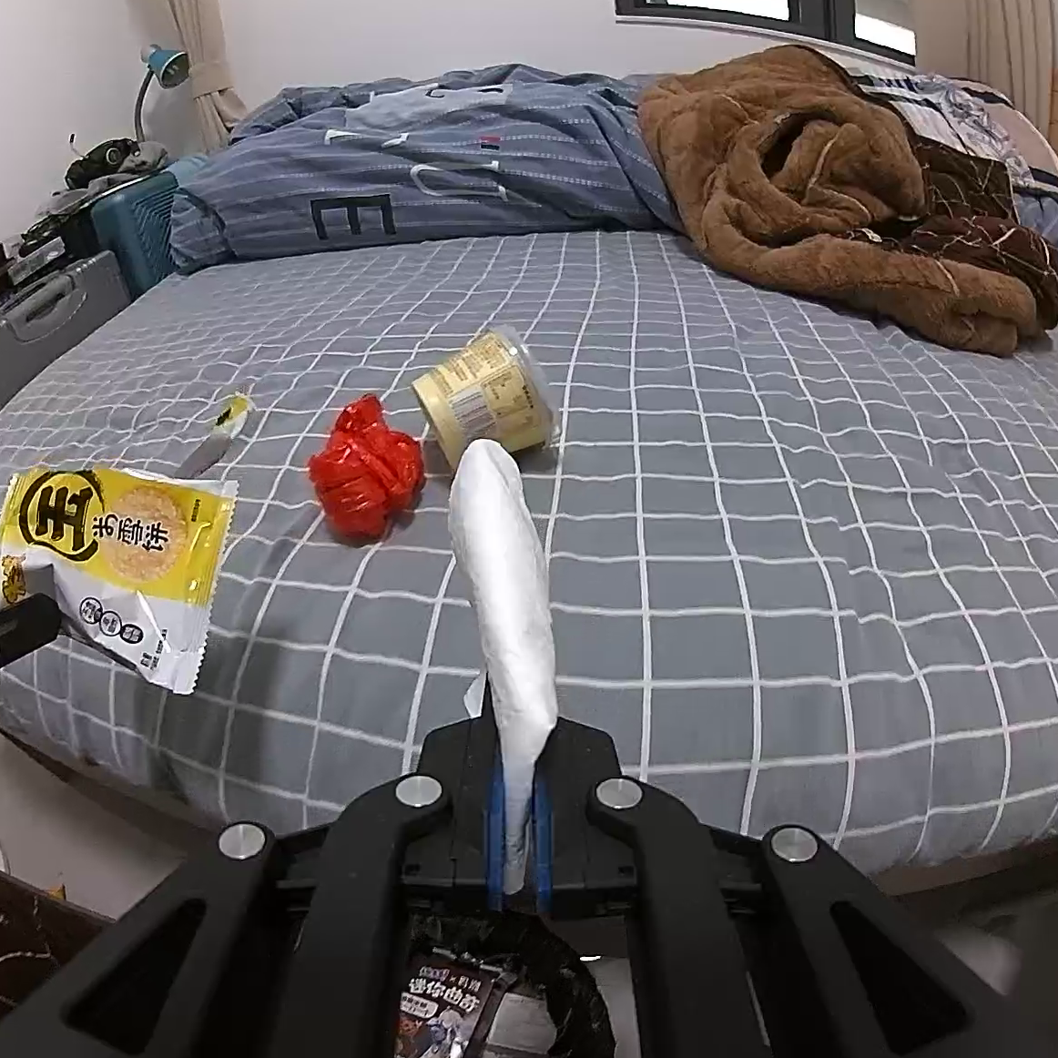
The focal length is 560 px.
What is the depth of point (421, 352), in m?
0.50
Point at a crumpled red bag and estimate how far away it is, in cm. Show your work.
Location: (368, 475)
Opposite edges: (328, 437), (403, 513)
Apparent span = sqrt((403 - 328)**2 + (513 - 437)**2) = 107 px
Actual span ~ 6.2 cm
Depth = focal length * actual span / apparent span = 560 * 6.2 / 107 = 32.4 cm
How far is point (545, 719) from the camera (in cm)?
9.8
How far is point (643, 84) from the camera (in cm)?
81.8
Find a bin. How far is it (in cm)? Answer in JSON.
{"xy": [509, 1025], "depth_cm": 42.9}
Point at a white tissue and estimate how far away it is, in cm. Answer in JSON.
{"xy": [509, 572], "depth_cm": 11.1}
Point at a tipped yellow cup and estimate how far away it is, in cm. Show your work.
Location: (486, 394)
Opposite edges: (425, 418), (543, 380)
Apparent span = sqrt((543 - 425)**2 + (418 - 380)**2) = 124 px
Actual span ~ 7.2 cm
Depth = focal length * actual span / apparent span = 560 * 7.2 / 124 = 32.5 cm
